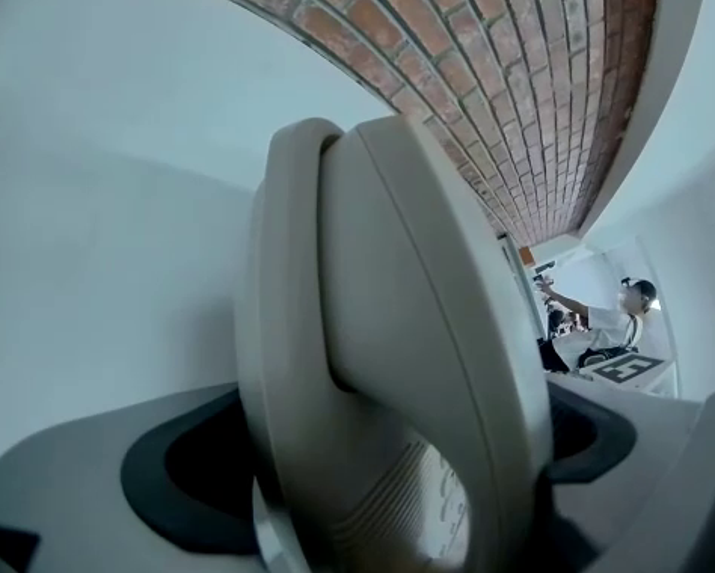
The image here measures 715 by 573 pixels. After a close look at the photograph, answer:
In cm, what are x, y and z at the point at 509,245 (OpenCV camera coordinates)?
(105.0, -28.2, 136.0)

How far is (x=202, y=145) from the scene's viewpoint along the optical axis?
0.134 m

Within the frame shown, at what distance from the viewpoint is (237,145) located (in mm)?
154

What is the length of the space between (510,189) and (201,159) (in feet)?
3.511

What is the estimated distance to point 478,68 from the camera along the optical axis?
299mm

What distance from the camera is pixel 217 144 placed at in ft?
0.468

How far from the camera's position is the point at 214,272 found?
0.431 ft

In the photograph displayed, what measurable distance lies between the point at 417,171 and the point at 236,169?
0.151 metres

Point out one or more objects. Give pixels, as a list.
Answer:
- handset (394, 398)

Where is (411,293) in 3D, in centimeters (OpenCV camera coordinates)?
(1.5, 0.2, 6.3)

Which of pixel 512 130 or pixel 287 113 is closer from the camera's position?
pixel 287 113

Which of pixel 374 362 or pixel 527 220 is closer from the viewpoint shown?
pixel 374 362

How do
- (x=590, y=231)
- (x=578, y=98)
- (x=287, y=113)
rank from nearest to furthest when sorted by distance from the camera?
(x=287, y=113)
(x=578, y=98)
(x=590, y=231)

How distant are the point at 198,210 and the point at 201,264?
3.5 centimetres

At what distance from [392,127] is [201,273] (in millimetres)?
127

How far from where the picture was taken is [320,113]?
0.235 m

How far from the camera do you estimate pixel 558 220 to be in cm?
136.4

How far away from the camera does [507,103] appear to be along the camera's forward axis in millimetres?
380
